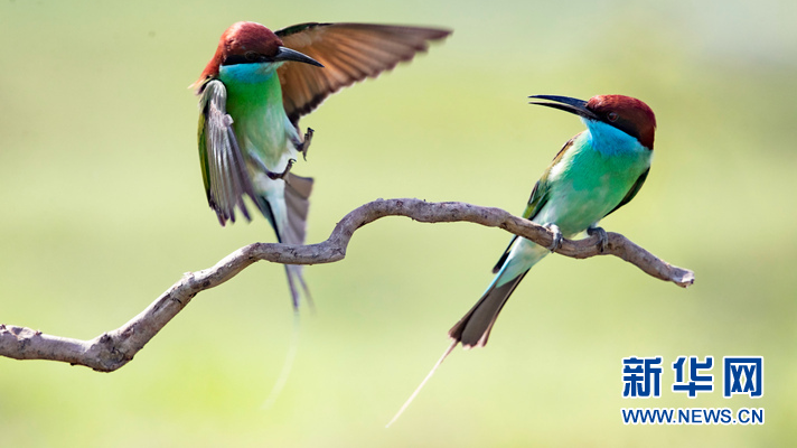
The z-distance from the camera to the bird near <569, 197> is 71.9 cm.
